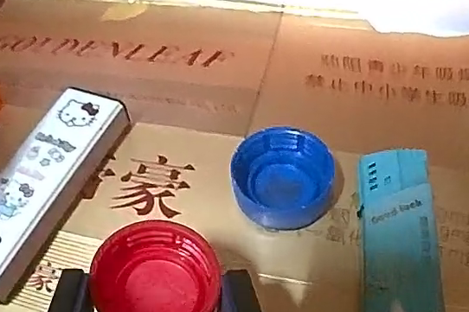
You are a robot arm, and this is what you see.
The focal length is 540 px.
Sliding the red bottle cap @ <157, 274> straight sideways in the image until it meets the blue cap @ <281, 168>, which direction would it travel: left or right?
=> Right
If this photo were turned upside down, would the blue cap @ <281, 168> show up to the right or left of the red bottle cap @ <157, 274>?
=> Left
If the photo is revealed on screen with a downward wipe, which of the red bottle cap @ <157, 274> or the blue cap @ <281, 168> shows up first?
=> The blue cap
